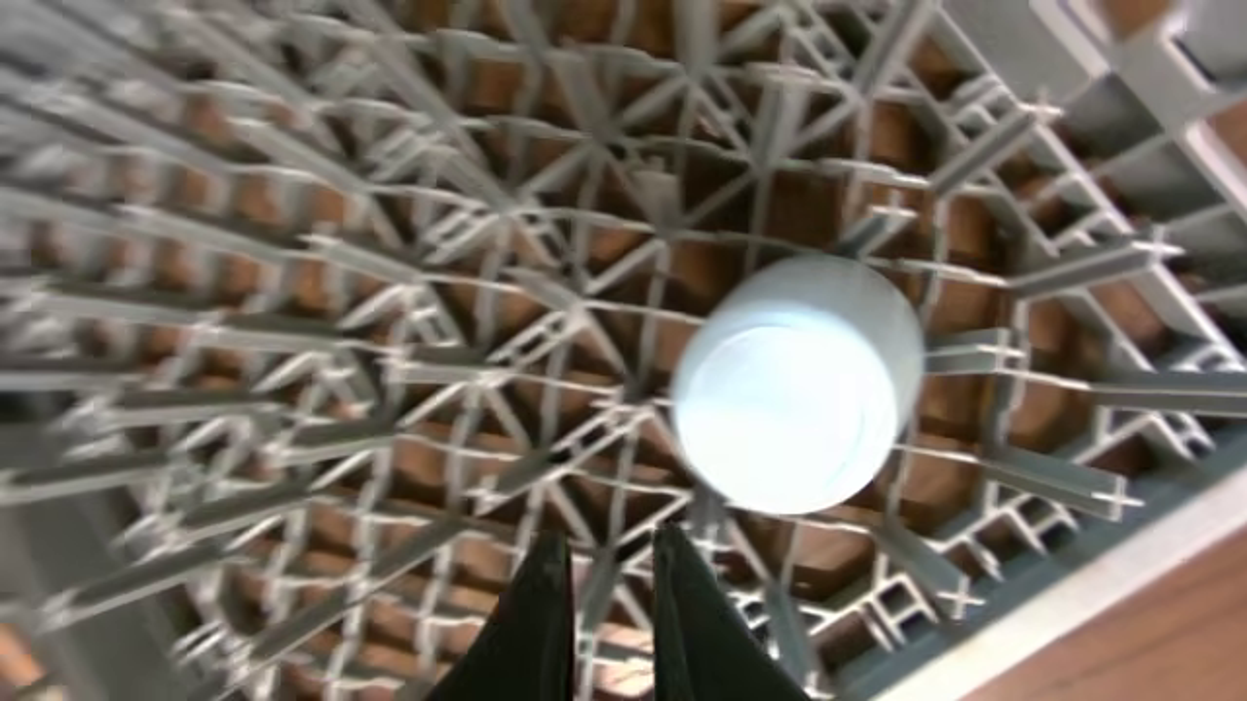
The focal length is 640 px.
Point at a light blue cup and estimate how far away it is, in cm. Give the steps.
Position in the image: (797, 382)
Endpoints: (711, 316), (889, 454)
Size in the image = sqrt((889 - 711)**2 + (454 - 316)**2) = 225 px
Real size ~ 5.7 cm
Distance from the camera = focal length * real size / size in the image = 640 * 5.7 / 225 = 16.2 cm
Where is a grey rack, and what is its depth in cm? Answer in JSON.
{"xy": [295, 234], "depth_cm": 31.1}
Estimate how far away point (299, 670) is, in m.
0.302
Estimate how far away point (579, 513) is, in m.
0.285
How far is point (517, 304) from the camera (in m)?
0.293
